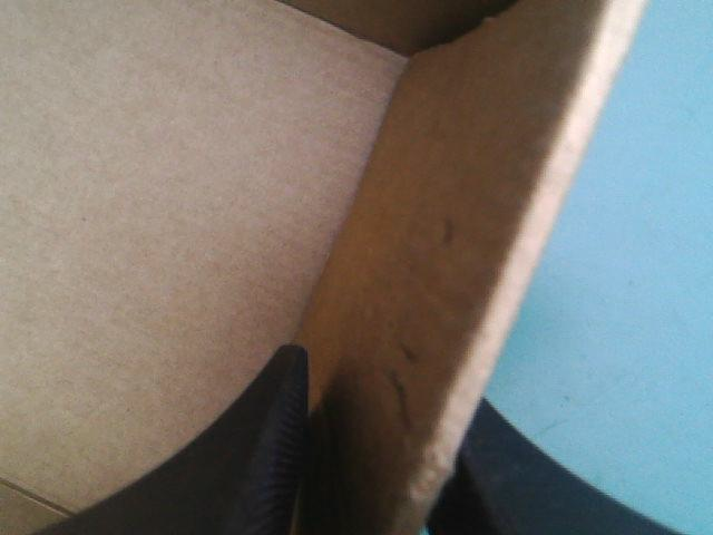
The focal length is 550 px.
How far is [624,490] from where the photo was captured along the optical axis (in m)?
0.172

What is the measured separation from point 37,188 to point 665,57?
18.6 centimetres

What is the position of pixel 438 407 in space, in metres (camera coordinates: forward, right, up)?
(0.072, 0.011, -0.022)

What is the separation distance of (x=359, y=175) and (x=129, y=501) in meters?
0.108

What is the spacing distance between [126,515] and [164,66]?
0.129m

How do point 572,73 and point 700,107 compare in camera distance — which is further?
point 700,107

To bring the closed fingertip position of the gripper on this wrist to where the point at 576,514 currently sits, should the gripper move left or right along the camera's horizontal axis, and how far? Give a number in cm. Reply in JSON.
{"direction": "right", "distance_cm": 2.4}

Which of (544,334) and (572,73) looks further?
(544,334)

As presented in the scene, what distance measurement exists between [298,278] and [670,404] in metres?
0.120

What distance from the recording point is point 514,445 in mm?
82

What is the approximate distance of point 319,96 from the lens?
0.156 metres

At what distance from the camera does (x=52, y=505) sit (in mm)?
174

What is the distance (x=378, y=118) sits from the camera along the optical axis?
6.12 inches

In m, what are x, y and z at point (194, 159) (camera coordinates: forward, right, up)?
(0.160, -0.047, 0.024)

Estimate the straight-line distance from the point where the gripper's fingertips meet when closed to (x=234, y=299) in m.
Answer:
0.058

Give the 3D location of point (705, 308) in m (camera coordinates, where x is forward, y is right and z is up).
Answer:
(0.165, 0.104, -0.020)

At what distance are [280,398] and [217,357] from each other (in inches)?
3.10

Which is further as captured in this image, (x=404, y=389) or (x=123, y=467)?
(x=123, y=467)

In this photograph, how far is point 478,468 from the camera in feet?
0.245

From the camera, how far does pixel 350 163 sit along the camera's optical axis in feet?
0.516

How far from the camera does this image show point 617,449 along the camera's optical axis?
0.172m

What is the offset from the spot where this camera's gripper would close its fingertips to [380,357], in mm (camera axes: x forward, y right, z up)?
(-26, 3, 12)

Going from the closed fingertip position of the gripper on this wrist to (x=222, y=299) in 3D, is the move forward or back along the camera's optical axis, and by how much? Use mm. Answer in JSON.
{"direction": "forward", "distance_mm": 42}

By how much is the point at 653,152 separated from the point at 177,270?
0.472 feet

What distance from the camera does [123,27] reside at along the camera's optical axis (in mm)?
158
